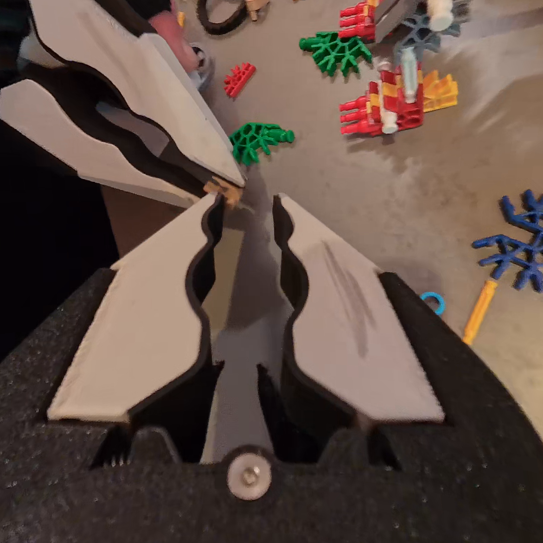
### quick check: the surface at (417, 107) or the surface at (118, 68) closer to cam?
Pretty sure it's the surface at (118, 68).

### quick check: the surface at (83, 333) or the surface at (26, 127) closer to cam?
Pretty sure it's the surface at (83, 333).

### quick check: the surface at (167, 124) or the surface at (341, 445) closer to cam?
Pretty sure it's the surface at (341, 445).

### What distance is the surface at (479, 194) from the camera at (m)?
Its depth is about 0.156 m.

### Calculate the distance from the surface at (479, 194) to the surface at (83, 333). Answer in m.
0.154 m

